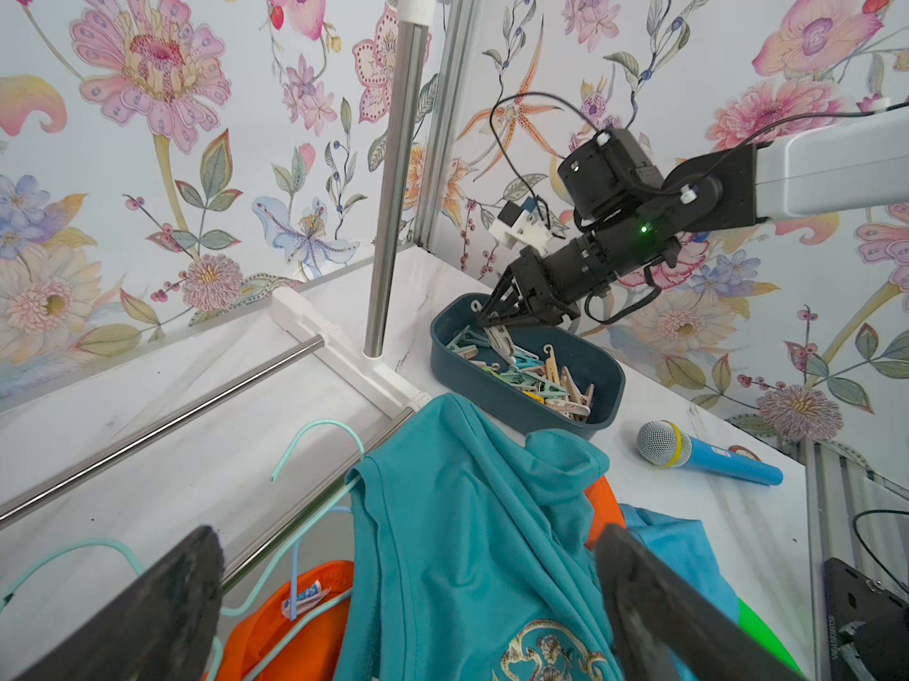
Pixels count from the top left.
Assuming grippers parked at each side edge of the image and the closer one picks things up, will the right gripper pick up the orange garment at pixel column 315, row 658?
No

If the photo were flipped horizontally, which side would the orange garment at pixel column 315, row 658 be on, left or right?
Right

